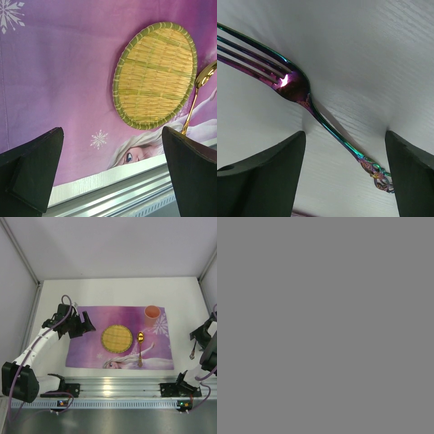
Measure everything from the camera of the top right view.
What is the lateral distance, with direction, from the gripper tips to the fork at [309, 104]?
[A] 26 millimeters to the right [B] 26 millimeters to the left
B

How far ahead of the fingertips is the fork at [309, 104], measured along the gripper's pointing direction?
7 millimeters

